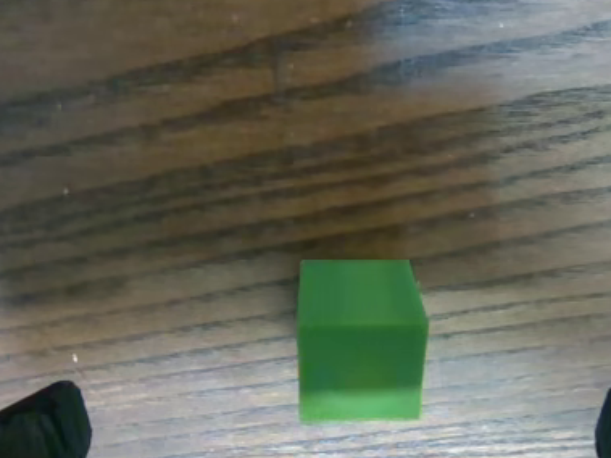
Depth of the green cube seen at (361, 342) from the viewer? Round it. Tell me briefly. 10 cm.
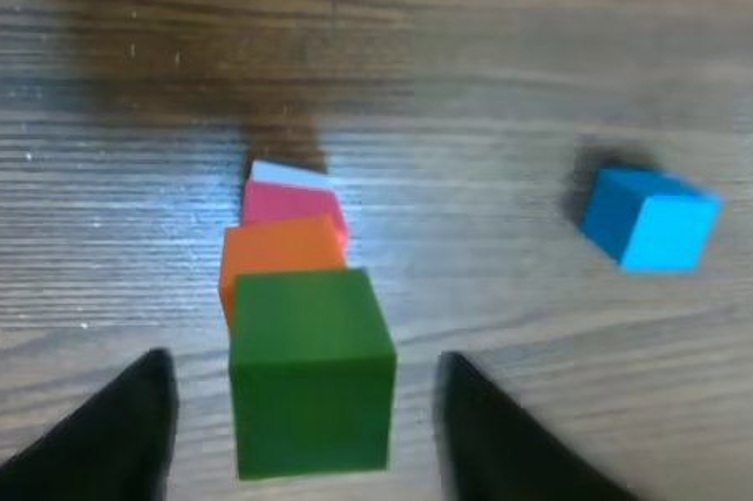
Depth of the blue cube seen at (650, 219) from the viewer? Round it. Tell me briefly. 17 cm.
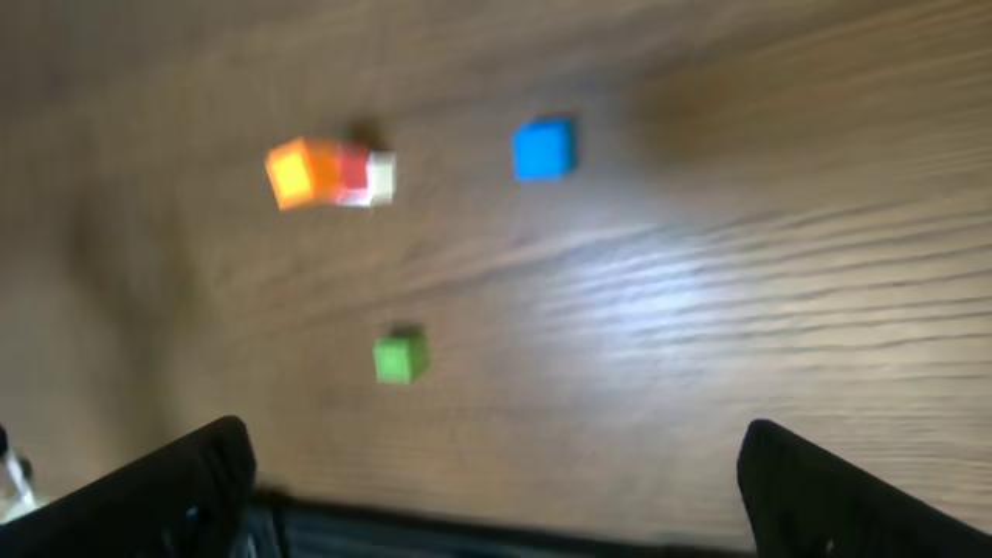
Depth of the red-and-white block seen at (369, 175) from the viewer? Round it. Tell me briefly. 32 cm.
